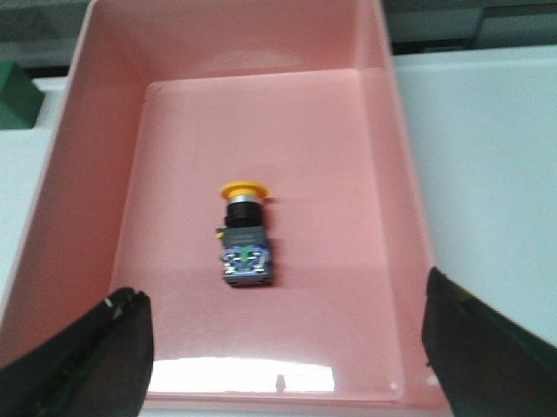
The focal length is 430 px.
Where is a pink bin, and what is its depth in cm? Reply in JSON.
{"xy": [196, 95], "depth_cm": 43.3}
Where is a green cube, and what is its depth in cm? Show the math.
Location: (22, 97)
Opposite edges: (22, 70), (22, 128)
Span in pixels = 128 - 70 = 58 px
Real span ~ 5.6 cm
Distance = focal length * real span / span in pixels = 430 * 5.6 / 58 = 41.5 cm
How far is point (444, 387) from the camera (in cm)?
10.4
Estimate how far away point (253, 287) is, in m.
0.33
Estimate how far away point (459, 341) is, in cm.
9.5
